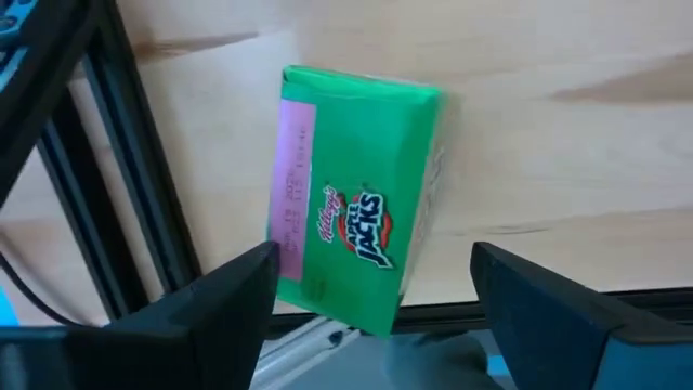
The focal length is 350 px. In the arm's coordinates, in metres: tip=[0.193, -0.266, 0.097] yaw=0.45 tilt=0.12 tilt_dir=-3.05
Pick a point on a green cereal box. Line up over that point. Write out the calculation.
Green cereal box: at (352, 200)
Spot straight below the gripper: (381, 259)
Gap right in the picture ≈ -0.008 m
Gap up in the picture ≈ 0.020 m
Picture right, in the arm's axes = (cos(yaw), sin(yaw)) = (cos(0.45), sin(0.45)) = (0.900, 0.435)
Picture up, in the arm's axes = (-sin(yaw), cos(yaw)) = (-0.435, 0.900)
Move = gap right · picture right + gap up · picture up = -0.008 · (0.900, 0.435) + 0.020 · (-0.435, 0.900) = (-0.016, 0.015) m
Target = tip + move = (0.193, -0.266) + (-0.016, 0.015) = (0.177, -0.251) m
Length of the move = √((-0.016)² + 0.015²) = 0.022 m
Already lined up (within 0.02 m)? 0.022 ≥ 0.02, so no
